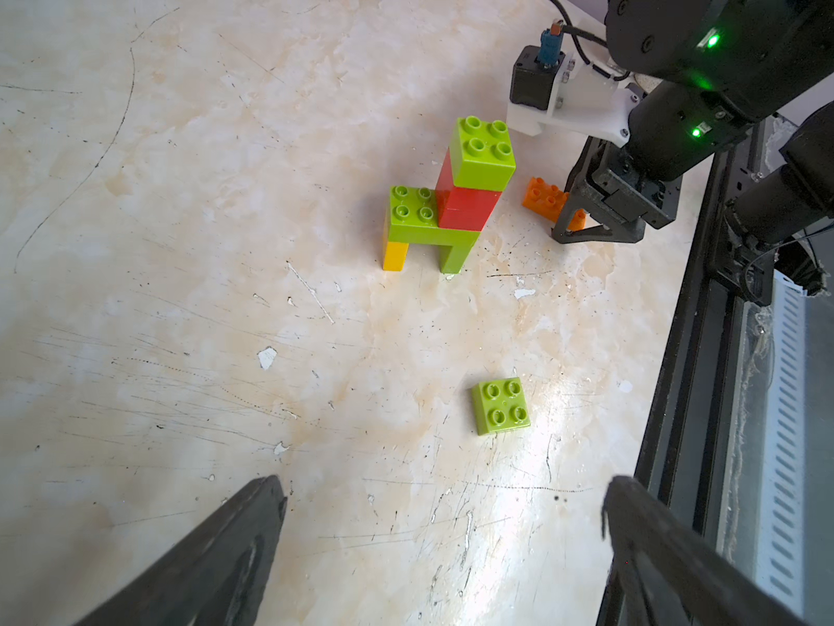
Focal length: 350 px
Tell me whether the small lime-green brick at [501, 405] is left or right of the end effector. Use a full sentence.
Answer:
In this image, the small lime-green brick at [501, 405] sits on the gripper's right.
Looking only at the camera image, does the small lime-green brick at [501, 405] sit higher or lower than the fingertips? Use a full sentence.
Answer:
The small lime-green brick at [501, 405] is higher in the camera image.
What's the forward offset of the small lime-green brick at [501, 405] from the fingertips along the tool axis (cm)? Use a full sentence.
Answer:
The approach depth from the fingertips to the small lime-green brick at [501, 405] is about 11.8 cm.
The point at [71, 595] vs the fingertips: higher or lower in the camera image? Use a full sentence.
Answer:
The point at [71, 595] is lower in the camera image.
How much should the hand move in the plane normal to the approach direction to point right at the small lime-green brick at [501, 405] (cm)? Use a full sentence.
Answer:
In the tool frame, pointing the fingers straight at the small lime-green brick at [501, 405] calls for a shift of 4.4 cm right and 7.8 cm down.
